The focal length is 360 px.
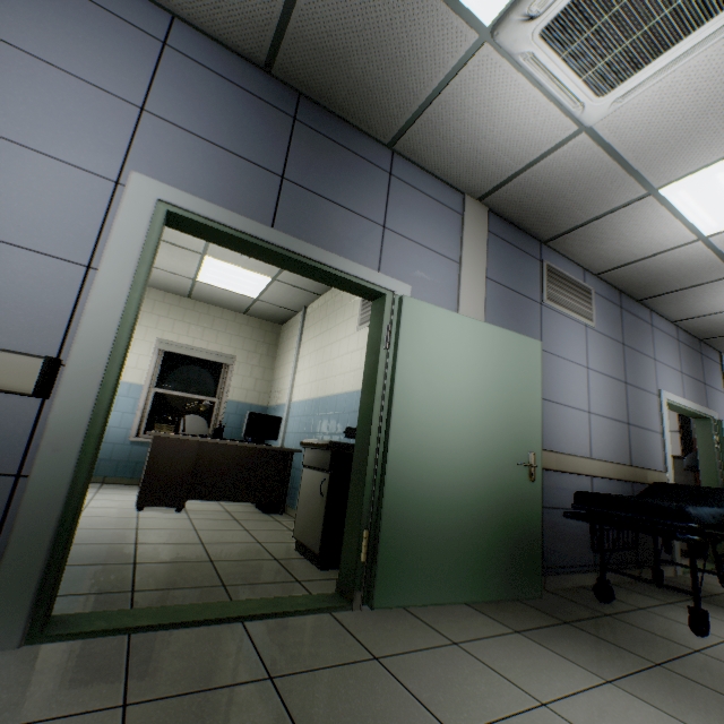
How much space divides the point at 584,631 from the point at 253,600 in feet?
6.71

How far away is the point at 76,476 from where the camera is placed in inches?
63.6

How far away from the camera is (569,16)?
6.22 feet

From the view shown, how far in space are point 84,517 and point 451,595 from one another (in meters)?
3.45

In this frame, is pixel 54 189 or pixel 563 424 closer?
pixel 54 189

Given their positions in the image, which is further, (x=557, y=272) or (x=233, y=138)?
(x=557, y=272)

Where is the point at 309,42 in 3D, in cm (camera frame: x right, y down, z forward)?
(-32, -196, 222)

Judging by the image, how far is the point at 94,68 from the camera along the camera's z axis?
1.92 metres

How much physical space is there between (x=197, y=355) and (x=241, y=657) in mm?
5743

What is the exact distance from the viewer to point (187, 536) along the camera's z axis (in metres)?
3.27

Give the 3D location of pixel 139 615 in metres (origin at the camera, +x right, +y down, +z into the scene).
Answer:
(-1.06, 1.22, 1.73)

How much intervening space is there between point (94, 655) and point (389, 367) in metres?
2.02

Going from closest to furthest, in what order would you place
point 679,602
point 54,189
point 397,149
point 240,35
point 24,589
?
point 24,589 < point 54,189 < point 240,35 < point 397,149 < point 679,602

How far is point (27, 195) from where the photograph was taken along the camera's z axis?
5.55ft

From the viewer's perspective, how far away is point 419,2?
196 centimetres

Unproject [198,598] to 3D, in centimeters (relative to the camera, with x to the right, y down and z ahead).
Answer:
(-93, 135, 205)

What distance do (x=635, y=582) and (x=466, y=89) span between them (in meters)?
4.68

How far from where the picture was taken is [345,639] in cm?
181

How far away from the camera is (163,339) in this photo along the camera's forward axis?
6.30m

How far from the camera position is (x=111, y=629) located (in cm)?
160

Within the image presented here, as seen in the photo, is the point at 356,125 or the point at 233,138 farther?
the point at 356,125

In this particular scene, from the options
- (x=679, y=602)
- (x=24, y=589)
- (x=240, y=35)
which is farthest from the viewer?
(x=679, y=602)

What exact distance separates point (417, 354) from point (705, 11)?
7.51ft
